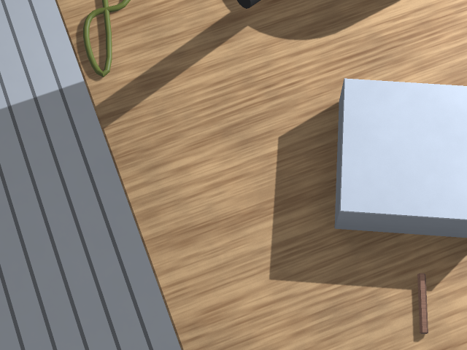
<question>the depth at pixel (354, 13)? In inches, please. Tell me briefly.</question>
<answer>About 37.9 inches.</answer>
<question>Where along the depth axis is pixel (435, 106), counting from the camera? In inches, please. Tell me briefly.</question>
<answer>Around 33.9 inches.</answer>
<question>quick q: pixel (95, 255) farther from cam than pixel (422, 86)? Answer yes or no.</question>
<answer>Yes.</answer>
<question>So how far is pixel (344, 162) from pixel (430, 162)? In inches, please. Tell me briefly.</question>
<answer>roughly 3.3 inches</answer>
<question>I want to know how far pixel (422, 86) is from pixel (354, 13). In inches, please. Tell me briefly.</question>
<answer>The distance is about 5.6 inches.</answer>
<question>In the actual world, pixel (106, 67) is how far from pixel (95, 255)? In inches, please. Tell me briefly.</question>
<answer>That's roughly 31.8 inches.</answer>
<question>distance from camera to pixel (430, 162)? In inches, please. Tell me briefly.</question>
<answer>It's 33.0 inches away.</answer>
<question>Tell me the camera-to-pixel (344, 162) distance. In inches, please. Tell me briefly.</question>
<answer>I'd say 33.0 inches.</answer>
